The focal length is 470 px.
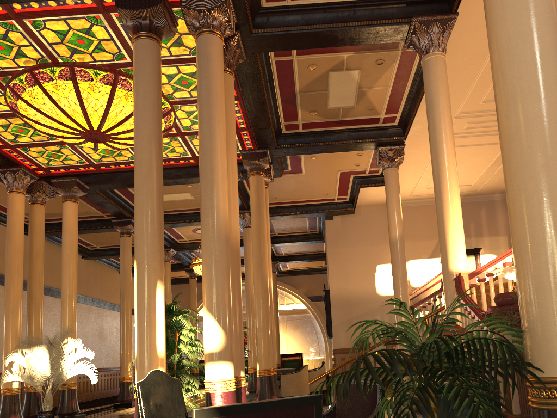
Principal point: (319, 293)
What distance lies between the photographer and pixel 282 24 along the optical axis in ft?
23.0

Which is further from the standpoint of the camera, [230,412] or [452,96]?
[452,96]

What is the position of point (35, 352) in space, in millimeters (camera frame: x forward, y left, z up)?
(10629, 6290, -1328)

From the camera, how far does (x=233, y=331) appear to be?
21.1ft

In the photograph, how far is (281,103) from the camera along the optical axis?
375 inches

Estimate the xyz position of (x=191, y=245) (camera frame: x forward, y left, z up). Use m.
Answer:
(19.68, 5.21, 2.00)

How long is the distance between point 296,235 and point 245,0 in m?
13.3

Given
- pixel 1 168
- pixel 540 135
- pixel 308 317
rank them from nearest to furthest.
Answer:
1. pixel 540 135
2. pixel 1 168
3. pixel 308 317

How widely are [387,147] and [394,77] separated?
91.1 inches

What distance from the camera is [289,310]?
90.2 feet

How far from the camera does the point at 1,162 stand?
35.6ft

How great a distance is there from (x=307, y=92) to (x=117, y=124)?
3.63m

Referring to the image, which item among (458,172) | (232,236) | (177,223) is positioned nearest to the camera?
(232,236)

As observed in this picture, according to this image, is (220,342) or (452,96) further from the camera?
(452,96)

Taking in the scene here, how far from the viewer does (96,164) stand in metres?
11.6

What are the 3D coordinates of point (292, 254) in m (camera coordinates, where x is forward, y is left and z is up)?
(23.29, 1.15, 1.89)

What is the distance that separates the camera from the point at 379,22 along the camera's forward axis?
702 centimetres

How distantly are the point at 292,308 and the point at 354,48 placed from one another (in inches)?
801

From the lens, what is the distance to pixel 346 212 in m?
16.1

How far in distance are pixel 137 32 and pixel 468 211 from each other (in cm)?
1299

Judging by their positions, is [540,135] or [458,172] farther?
[458,172]

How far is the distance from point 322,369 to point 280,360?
295 inches

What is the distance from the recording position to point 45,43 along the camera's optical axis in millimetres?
7286
